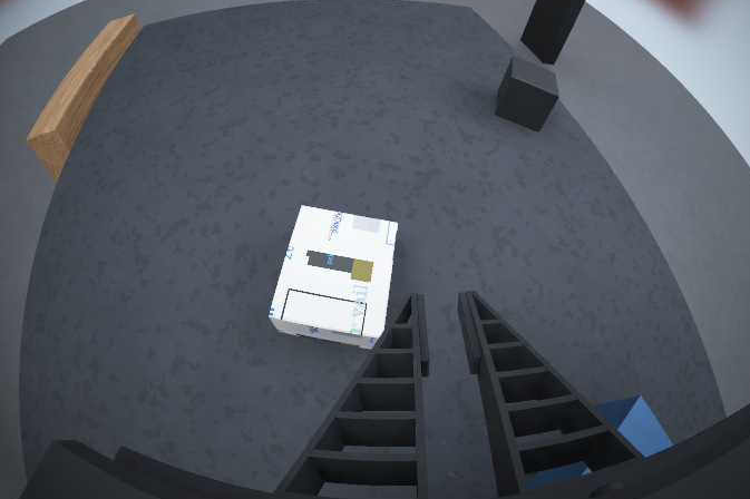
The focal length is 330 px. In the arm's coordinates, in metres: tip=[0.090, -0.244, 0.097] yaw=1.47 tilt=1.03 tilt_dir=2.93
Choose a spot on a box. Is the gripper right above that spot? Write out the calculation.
Box: at (335, 277)
Spot straight below the gripper: (399, 351)
Offset right in the picture ≈ -0.034 m
Offset up in the picture ≈ 0.027 m
Picture right, in the arm's axes = (cos(yaw), sin(yaw)) = (cos(1.47), sin(1.47)) = (0.101, 0.995)
Picture up, in the arm's axes = (-sin(yaw), cos(yaw)) = (-0.995, 0.101)
Move = offset right × picture right + offset up × picture up = -0.034 × (0.101, 0.995) + 0.027 × (-0.995, 0.101) = (-0.030, -0.031) m
Target = tip + move = (0.090, -0.244) + (-0.030, -0.031) = (0.060, -0.275) m
Length of the move = √((-0.030)² + (-0.031)²) = 0.043 m
Lined up (within 0.02 m)? 0.043 ≥ 0.02, so no
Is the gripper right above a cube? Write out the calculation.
Cube: at (526, 94)
Spot straight below the gripper: (399, 351)
Offset right in the picture ≈ 0.107 m
Offset up in the picture ≈ 0.200 m
Picture right, in the arm's axes = (cos(yaw), sin(yaw)) = (cos(1.47), sin(1.47)) = (0.101, 0.995)
Picture up, in the arm's axes = (-sin(yaw), cos(yaw)) = (-0.995, 0.101)
Move = offset right × picture right + offset up × picture up = 0.107 × (0.101, 0.995) + 0.200 × (-0.995, 0.101) = (-0.188, 0.127) m
Target = tip + move = (0.090, -0.244) + (-0.188, 0.127) = (-0.098, -0.117) m
Length of the move = √((-0.188)² + 0.127²) = 0.227 m
Lined up (within 0.02 m)? 0.227 ≥ 0.02, so no
